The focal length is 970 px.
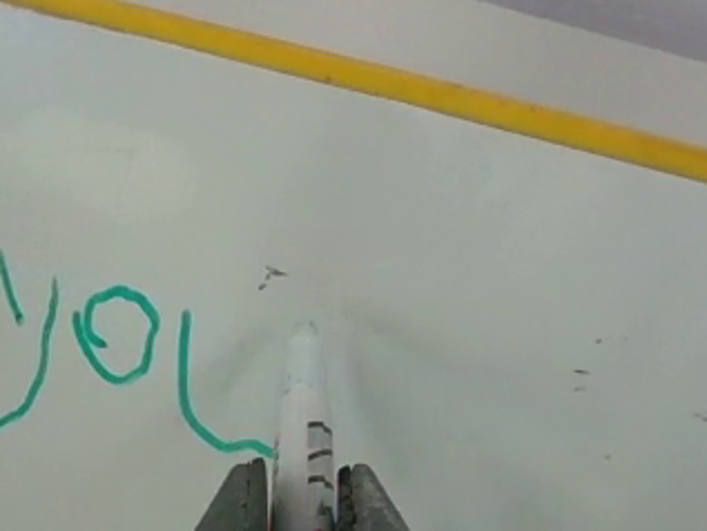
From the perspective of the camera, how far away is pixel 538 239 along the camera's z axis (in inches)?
7.85

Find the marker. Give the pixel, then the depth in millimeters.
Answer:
[306, 393], 169 millimeters

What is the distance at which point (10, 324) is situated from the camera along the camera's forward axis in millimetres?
241

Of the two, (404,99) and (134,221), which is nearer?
(404,99)

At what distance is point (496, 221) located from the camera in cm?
20.1

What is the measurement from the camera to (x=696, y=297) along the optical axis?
19.3 centimetres

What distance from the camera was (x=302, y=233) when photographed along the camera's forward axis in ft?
0.699

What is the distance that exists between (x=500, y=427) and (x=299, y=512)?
89 millimetres

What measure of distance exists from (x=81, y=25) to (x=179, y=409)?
0.091 meters

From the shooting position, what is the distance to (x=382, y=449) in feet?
0.714

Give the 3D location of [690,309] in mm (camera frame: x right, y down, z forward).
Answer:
(67, 9, 194)

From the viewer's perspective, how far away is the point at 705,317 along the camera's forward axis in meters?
0.193

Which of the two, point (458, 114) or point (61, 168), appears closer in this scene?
point (458, 114)

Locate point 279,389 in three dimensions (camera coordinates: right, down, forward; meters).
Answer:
(-0.017, 0.029, 0.222)

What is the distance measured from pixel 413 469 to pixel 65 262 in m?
0.097

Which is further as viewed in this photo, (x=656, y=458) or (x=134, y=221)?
(x=134, y=221)

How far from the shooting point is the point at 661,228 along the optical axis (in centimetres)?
19.3
